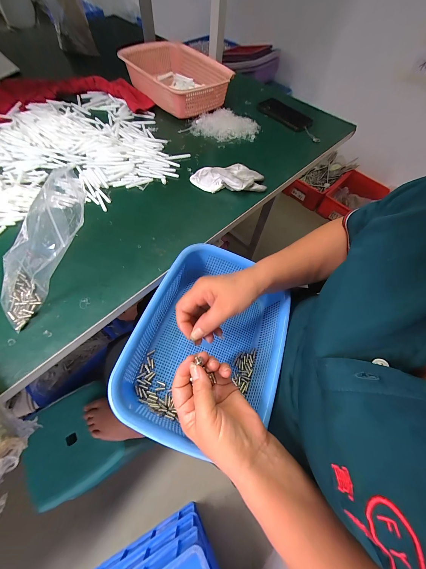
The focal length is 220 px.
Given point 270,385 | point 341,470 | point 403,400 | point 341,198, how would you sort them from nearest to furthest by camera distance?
point 403,400, point 341,470, point 270,385, point 341,198

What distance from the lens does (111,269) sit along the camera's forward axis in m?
0.355

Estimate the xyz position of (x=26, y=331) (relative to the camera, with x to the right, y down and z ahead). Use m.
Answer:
(-0.258, 0.065, 0.300)

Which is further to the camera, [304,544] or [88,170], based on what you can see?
[88,170]

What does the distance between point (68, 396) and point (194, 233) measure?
2.035 ft

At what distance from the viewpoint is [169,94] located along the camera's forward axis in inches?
20.48

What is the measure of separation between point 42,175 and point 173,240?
1.028 ft

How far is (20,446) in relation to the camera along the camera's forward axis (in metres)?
0.232

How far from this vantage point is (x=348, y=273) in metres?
0.220

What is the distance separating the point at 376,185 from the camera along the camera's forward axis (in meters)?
1.485

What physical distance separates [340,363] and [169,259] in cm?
28.8

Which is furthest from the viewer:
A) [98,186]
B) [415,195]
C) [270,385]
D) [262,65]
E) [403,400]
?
[262,65]

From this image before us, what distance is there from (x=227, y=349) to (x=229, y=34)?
184.6 cm

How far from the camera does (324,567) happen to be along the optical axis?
19.0 centimetres

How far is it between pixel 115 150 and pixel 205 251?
329 mm

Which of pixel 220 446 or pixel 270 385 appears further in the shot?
pixel 270 385

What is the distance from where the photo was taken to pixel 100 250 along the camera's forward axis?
1.223 ft

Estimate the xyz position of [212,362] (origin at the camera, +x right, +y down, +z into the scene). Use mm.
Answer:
(0, 93, 258)

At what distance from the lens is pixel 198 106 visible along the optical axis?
557mm

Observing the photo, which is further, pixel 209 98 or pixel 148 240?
pixel 209 98

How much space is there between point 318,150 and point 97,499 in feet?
4.292

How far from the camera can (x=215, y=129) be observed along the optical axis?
542 mm

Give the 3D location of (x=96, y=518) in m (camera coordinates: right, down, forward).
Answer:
(-0.392, 0.785, 0.726)
